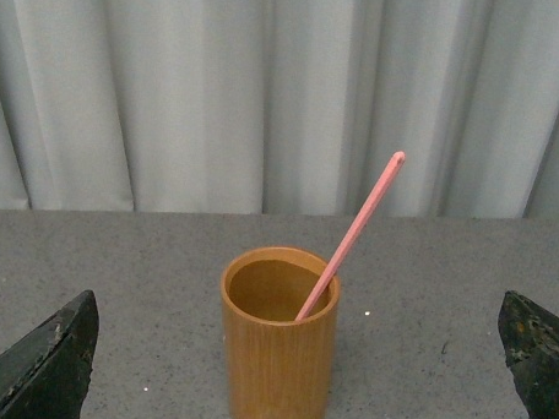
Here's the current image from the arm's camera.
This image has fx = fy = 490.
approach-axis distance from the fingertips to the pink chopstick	0.183 meters
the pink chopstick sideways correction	right by 0.078 meters
